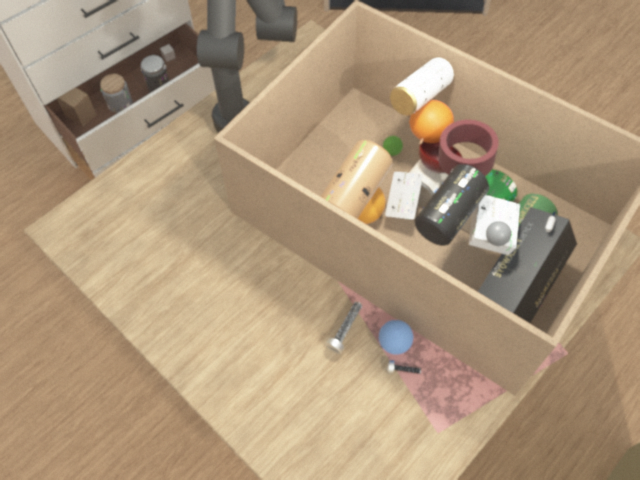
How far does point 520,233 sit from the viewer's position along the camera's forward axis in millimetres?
1071

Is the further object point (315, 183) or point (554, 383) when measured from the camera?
point (554, 383)

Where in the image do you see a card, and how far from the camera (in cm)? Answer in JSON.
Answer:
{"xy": [404, 195], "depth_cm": 118.8}

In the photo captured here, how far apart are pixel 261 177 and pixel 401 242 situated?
305mm

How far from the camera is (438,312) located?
101.5 centimetres

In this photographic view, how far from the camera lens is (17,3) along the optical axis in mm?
1708

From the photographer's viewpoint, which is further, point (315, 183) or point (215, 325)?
point (315, 183)

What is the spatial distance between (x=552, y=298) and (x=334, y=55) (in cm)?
59.5

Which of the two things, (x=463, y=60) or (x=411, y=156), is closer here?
(x=463, y=60)

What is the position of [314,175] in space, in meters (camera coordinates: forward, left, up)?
(1.285, 0.011, 0.126)

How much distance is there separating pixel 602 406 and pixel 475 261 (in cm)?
92.3

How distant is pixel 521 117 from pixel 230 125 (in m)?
0.51

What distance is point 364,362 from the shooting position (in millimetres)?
1095

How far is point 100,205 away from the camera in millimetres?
1258

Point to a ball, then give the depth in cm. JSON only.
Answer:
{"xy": [393, 145], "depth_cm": 127.5}

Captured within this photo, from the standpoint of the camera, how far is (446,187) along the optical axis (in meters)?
1.01

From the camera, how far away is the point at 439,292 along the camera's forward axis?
965mm

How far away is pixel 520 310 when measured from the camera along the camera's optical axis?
1.02m

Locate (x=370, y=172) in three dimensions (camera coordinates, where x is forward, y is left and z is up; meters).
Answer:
(1.095, -0.084, 0.112)
